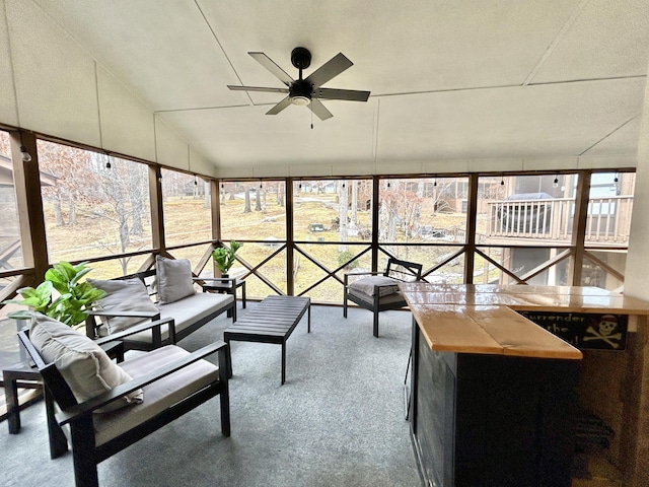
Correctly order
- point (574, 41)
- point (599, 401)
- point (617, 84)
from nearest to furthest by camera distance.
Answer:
point (599, 401), point (574, 41), point (617, 84)

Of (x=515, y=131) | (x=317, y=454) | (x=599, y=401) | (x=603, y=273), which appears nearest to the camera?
(x=599, y=401)

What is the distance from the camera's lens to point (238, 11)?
2070 millimetres

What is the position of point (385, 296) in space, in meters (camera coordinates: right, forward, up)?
(0.84, 3.55, -0.73)

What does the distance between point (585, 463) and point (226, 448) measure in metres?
1.92

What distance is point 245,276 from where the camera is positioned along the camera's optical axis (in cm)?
484

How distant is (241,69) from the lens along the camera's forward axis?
8.49 feet

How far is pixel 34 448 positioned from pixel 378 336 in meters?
3.10

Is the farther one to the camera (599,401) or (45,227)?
(45,227)

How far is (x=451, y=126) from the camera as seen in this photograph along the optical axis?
131 inches

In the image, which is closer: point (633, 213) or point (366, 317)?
point (633, 213)

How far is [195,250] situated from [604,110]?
5981mm

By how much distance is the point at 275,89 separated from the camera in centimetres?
210

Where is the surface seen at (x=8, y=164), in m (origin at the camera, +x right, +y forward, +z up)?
(-2.73, 2.24, 0.68)

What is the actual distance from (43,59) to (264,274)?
3.82 meters

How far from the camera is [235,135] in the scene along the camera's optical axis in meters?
3.78

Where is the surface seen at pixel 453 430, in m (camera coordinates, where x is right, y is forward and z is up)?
(0.46, 0.93, -0.67)

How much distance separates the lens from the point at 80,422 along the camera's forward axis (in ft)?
4.02

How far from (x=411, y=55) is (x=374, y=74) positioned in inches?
14.7

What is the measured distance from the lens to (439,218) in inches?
180

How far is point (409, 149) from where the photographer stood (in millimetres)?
3891

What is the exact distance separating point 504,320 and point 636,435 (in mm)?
848

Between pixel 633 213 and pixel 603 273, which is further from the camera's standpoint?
pixel 603 273
